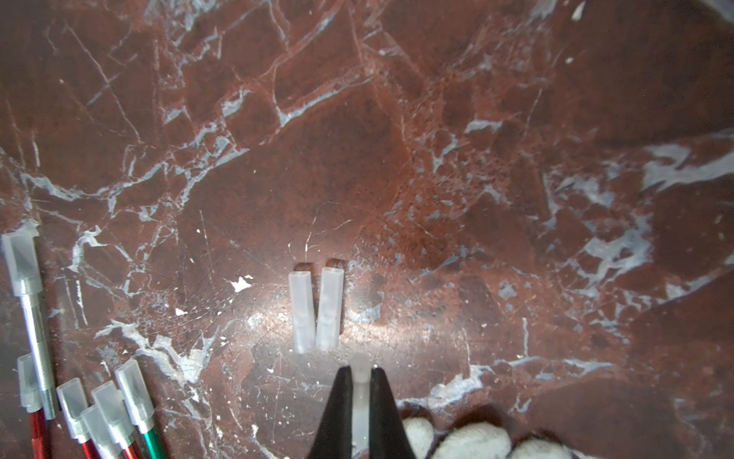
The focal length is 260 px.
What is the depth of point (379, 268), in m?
0.14
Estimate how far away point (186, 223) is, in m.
0.15
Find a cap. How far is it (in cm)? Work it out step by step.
Location: (128, 375)
Endpoints: (125, 363), (148, 431)
Apparent span = sqrt((148 - 125)**2 + (431 - 363)**2) = 72 px
Real span ~ 5.1 cm
Depth = focal length * real span / apparent span = 260 * 5.1 / 72 = 18.4 cm
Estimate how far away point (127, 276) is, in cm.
16.7
